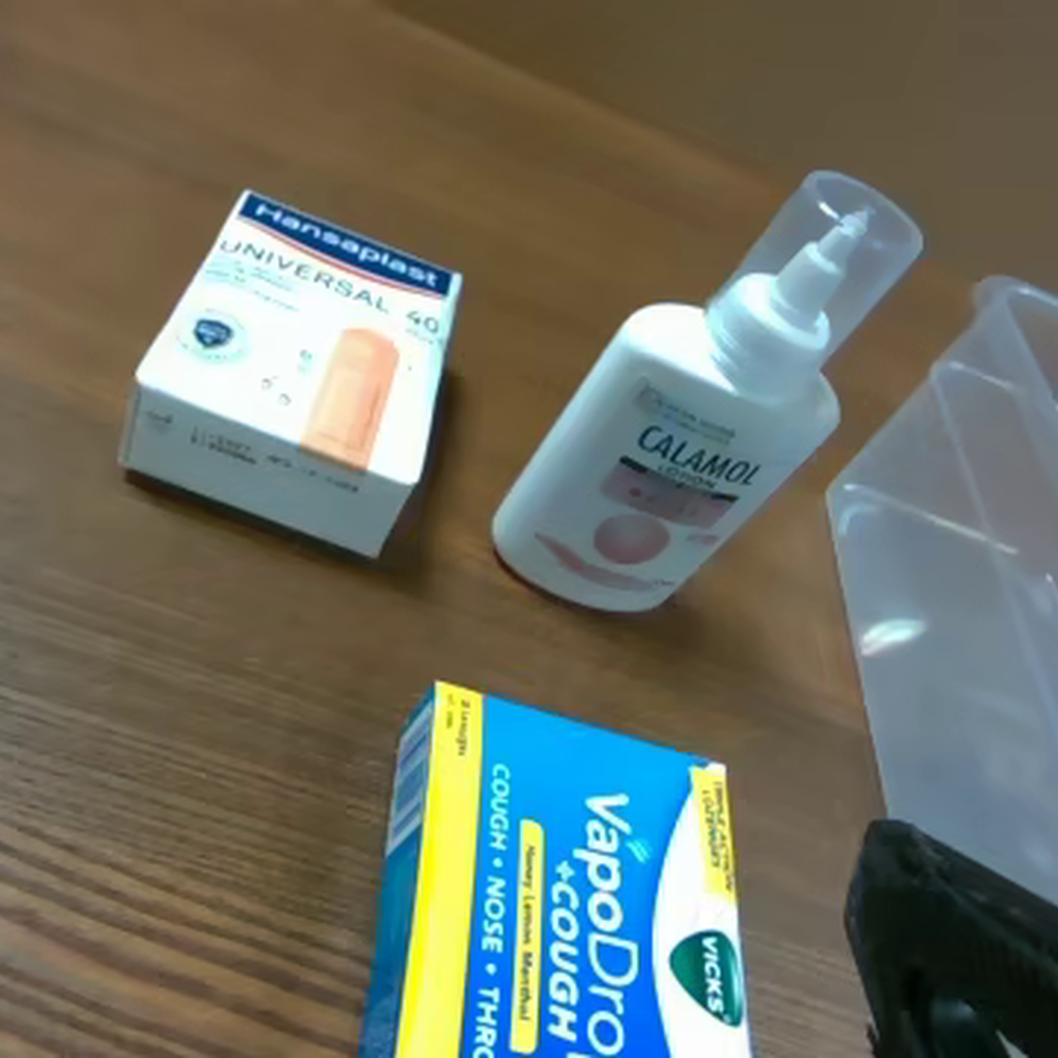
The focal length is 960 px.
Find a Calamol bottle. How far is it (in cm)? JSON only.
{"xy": [697, 415], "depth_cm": 23.9}
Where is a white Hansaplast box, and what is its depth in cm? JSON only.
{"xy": [286, 386], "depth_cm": 26.3}
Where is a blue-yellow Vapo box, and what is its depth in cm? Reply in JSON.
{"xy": [559, 909], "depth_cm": 20.3}
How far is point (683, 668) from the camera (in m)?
0.302
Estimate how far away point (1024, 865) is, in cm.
23.7
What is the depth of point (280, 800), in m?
0.230
